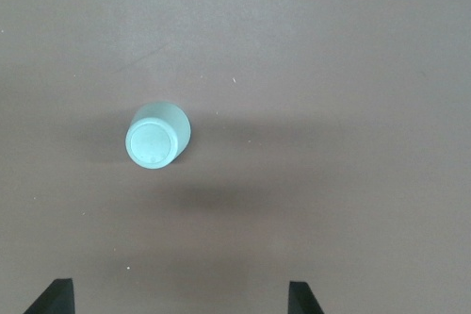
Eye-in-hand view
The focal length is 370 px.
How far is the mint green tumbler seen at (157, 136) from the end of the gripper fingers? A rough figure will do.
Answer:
9 inches.
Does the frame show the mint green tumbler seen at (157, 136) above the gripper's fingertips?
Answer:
Yes.
